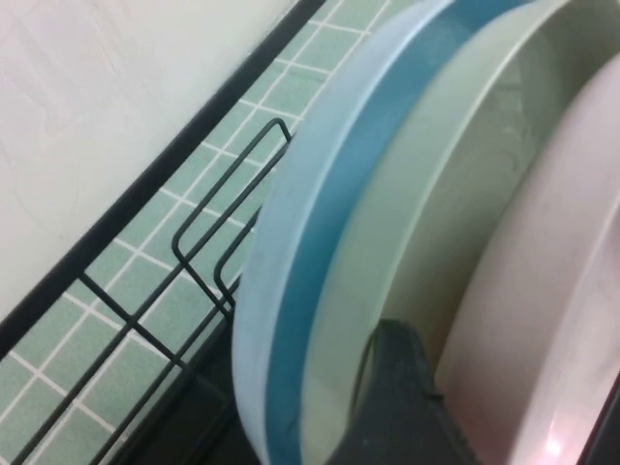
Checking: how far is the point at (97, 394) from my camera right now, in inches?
Roughly 13.5in
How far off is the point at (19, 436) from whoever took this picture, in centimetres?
Roughly 35.5cm
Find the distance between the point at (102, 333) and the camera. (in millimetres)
Roughly 377mm
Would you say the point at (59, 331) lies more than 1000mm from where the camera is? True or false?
False
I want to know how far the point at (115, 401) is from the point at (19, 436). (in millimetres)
Roughly 71mm
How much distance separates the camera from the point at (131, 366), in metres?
Roughly 0.347m
